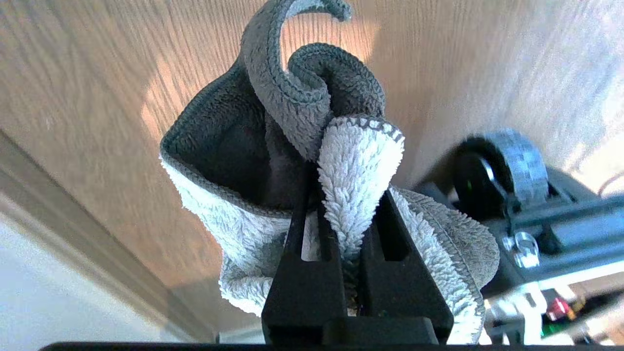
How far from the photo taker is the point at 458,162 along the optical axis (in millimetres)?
498

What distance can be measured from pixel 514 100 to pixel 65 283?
0.68 m

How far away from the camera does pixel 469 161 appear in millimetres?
473

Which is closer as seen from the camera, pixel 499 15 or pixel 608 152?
pixel 499 15

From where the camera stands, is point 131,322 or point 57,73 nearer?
point 57,73

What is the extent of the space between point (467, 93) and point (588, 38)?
0.534ft

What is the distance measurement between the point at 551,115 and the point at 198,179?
23.58 inches

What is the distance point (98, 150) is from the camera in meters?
0.38

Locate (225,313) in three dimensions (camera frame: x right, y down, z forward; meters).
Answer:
(-0.231, 0.356, 0.855)

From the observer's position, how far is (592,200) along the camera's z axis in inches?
15.15

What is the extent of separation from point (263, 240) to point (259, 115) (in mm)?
49

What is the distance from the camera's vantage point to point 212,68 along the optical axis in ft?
1.10

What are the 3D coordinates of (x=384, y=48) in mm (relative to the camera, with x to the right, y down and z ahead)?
(84, -153, 363)

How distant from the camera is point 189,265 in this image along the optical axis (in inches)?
24.52

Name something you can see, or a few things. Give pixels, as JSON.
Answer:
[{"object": "fluffy grey cloth", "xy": [359, 161]}]

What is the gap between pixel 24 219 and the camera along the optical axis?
0.35 meters

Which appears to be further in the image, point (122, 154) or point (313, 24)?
point (122, 154)

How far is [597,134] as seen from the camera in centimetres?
58.1
